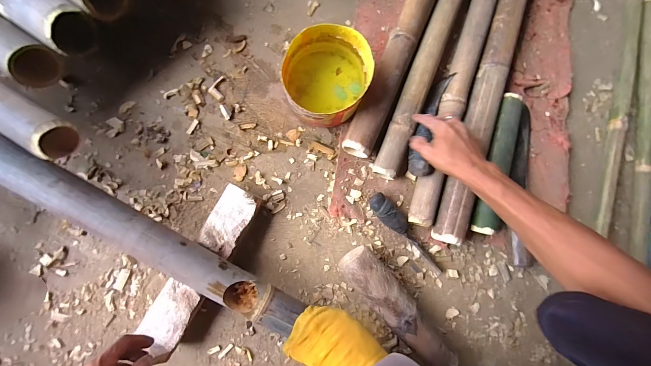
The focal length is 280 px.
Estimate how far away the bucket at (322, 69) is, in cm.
51.7
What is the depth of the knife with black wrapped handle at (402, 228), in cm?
54.1
